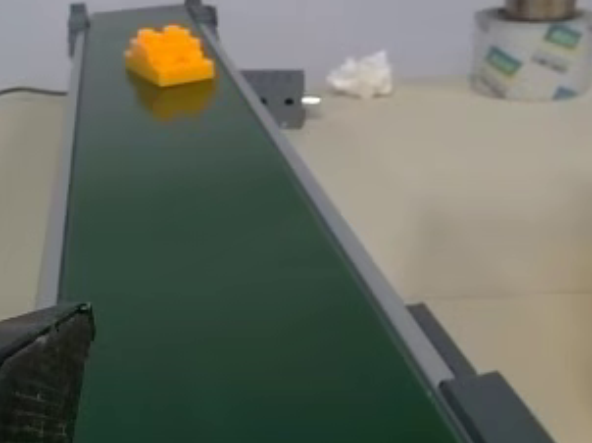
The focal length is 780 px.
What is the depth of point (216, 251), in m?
0.233
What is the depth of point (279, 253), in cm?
23.0
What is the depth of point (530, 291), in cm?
35.1
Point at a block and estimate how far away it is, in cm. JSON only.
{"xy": [169, 51], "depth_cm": 44.6}
